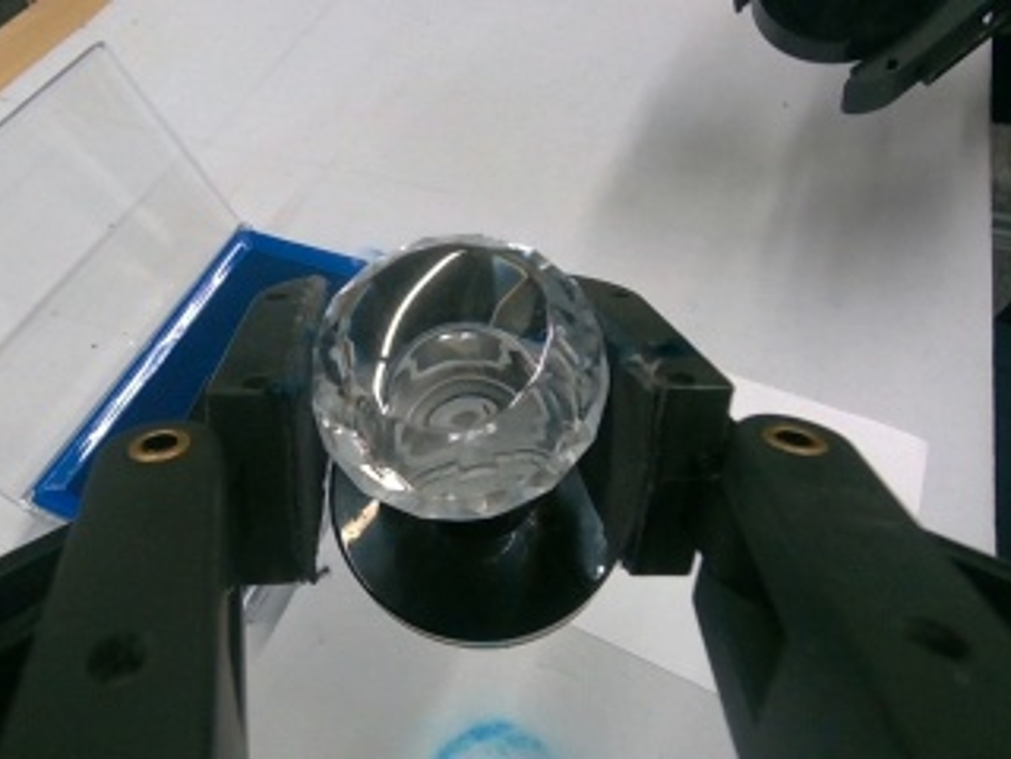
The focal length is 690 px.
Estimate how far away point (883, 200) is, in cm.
28.0
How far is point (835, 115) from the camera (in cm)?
31.3
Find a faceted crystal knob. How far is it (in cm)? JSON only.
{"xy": [459, 365], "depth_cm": 9.4}
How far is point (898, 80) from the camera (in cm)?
20.6
